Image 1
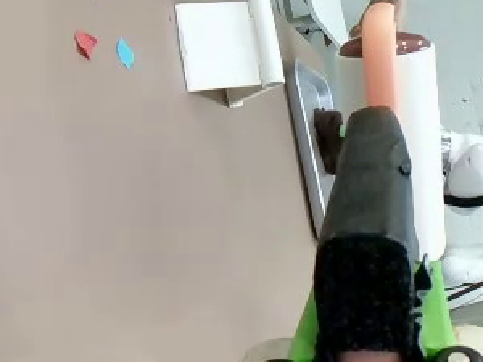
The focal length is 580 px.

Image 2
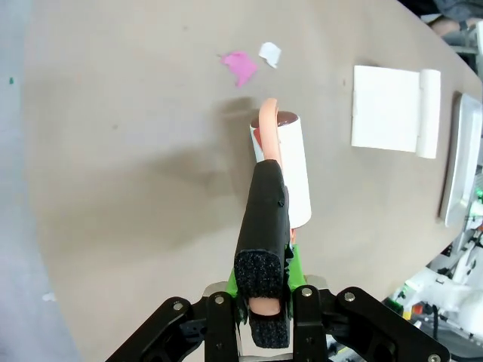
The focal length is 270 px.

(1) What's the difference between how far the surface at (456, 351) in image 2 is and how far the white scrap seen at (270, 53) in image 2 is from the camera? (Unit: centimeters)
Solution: 239.8 cm, approximately.
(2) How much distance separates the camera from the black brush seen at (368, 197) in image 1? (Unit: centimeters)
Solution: It's roughly 11.6 cm from the lens.
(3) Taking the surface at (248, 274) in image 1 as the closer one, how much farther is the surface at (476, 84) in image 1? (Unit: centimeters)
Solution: 325.8 cm, approximately.
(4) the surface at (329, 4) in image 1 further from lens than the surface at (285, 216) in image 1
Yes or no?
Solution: Yes
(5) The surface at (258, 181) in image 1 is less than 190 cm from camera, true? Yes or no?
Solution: Yes
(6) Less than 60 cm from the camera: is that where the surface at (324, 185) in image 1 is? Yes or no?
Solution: No
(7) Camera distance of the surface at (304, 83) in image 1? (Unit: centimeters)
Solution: I'd say 118.9 cm.
